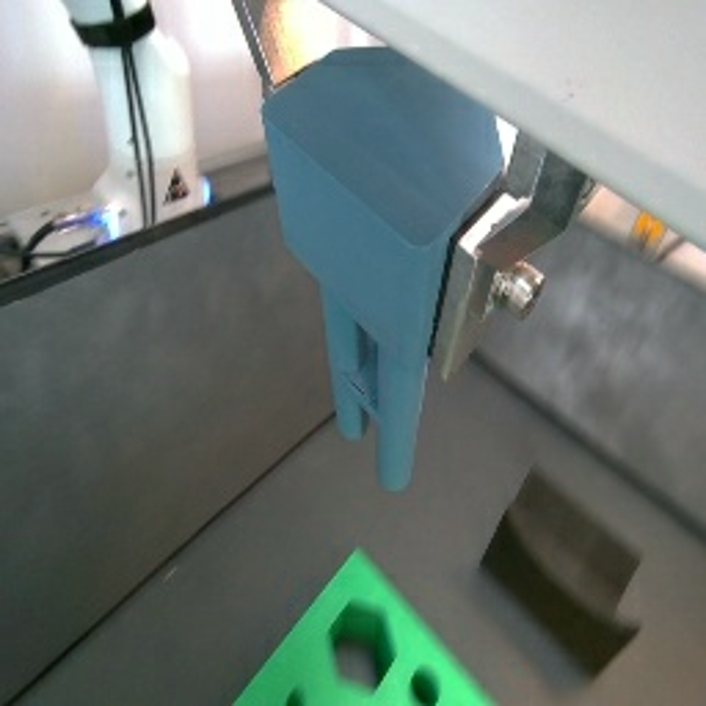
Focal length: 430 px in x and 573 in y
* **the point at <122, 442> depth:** 37.9 cm
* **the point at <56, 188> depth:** 71.4 cm
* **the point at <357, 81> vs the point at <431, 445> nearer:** the point at <357, 81>
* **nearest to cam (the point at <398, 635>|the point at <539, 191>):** the point at <539, 191>
